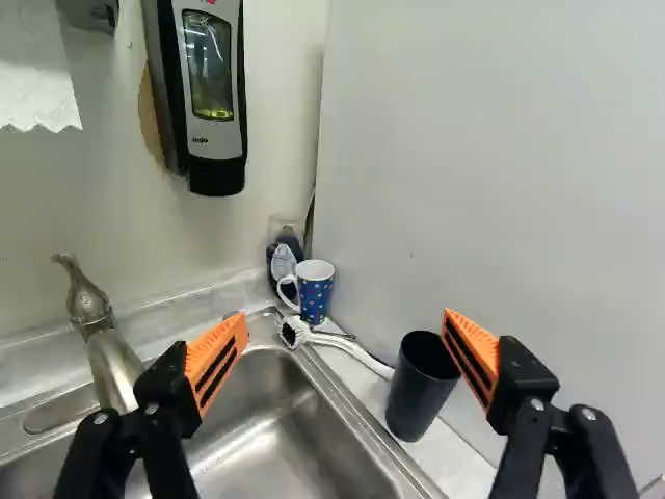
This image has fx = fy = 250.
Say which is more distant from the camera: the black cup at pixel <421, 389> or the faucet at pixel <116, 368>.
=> black cup
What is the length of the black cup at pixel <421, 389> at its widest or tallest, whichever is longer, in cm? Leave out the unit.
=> 18.1
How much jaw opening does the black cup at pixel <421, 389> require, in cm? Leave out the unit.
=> 8.0
